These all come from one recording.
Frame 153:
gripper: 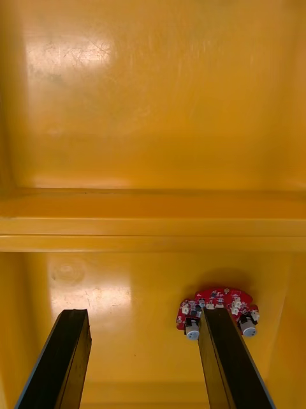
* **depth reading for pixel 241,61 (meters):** 0.219
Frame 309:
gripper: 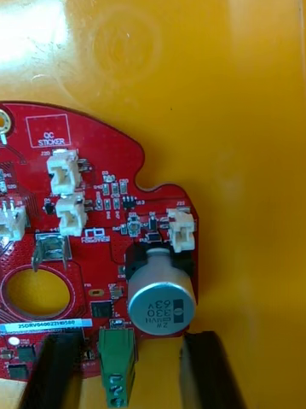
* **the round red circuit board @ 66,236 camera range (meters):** 0.086
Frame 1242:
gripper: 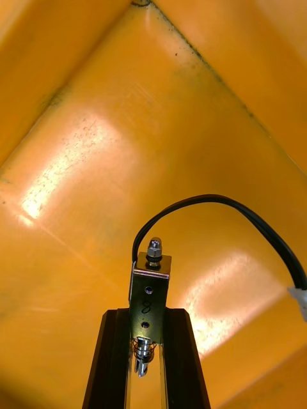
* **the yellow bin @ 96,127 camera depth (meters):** 0.159
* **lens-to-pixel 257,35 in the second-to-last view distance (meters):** 0.084
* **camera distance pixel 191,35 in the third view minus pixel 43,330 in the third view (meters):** -0.058
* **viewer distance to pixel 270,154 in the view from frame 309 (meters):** 0.094
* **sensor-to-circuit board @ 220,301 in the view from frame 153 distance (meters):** 0.277
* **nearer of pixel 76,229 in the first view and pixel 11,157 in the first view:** pixel 76,229 in the first view
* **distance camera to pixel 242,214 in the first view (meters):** 0.201
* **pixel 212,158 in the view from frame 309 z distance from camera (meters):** 0.093
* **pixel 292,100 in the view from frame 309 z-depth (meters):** 0.090
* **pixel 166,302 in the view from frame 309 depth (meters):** 0.077
